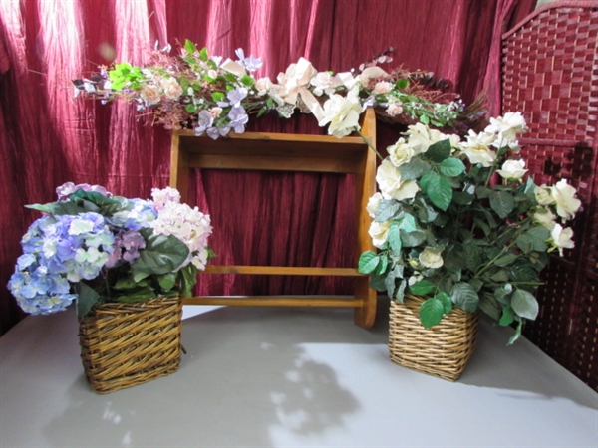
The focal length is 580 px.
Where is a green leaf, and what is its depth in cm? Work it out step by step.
Location: (58, 208)
Endpoints: (25, 206), (85, 210)
Apparent span = sqrt((85 - 25)^2 + (210 - 206)^2) = 60 px
Physical span ≈ 10.6 cm
Distance from the camera = focal length * physical span / apparent span = 580 * 10.6 / 60 = 102.5 cm
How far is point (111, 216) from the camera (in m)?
1.06
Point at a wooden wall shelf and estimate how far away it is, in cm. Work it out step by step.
Location: (288, 161)
Endpoints: (174, 131), (376, 297)
Apparent span = sqrt((376 - 174)^2 + (297 - 131)^2) = 261 px
Physical span ≈ 63.2 cm
Distance from the camera = focal length * physical span / apparent span = 580 * 63.2 / 261 = 140.4 cm
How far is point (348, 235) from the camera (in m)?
1.56
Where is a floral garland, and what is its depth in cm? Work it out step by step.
Location: (294, 88)
Endpoints: (73, 82), (482, 112)
Apparent span = sqrt((482 - 73)^2 + (112 - 82)^2) = 410 px
Physical span ≈ 92.6 cm
Distance from the camera = focal length * physical span / apparent span = 580 * 92.6 / 410 = 131.0 cm
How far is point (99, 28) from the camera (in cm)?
136.7
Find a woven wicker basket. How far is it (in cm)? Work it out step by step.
Location: (131, 342)
Endpoints: (83, 365), (180, 319)
Apparent span = sqrt((180 - 83)^2 + (365 - 319)^2) = 107 px
Physical span ≈ 20.5 cm
Distance from the camera = focal length * physical span / apparent span = 580 * 20.5 / 107 = 111.1 cm
